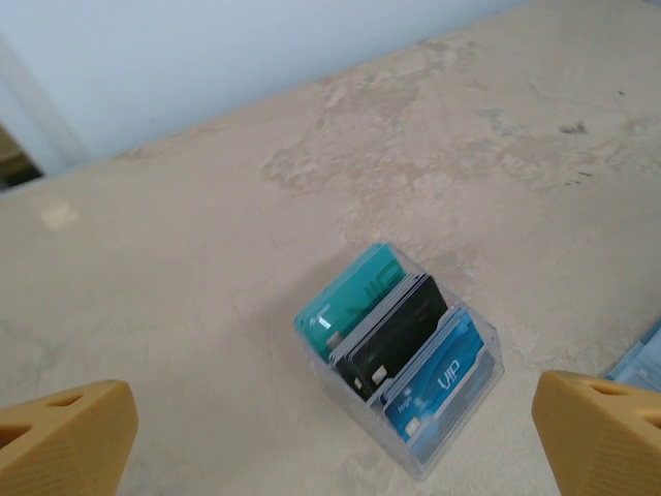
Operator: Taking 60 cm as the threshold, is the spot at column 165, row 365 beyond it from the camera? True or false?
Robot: False.
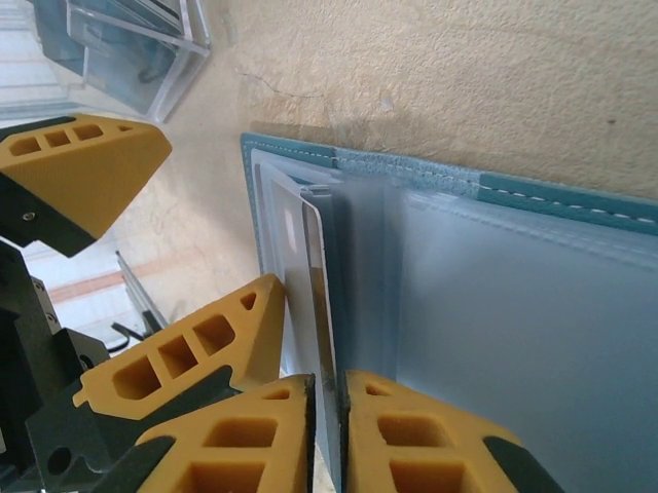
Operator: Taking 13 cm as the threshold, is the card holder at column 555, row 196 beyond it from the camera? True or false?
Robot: False.
